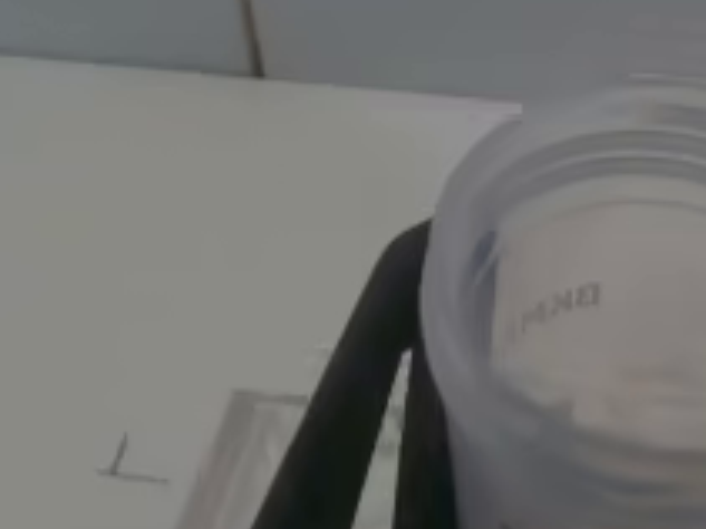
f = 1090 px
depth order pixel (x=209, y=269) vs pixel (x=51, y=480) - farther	pixel (x=209, y=269)
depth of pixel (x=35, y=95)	376 millimetres
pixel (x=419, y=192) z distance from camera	331 millimetres
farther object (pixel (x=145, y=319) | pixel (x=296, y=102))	pixel (x=296, y=102)
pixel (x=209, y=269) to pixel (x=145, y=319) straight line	23 millimetres
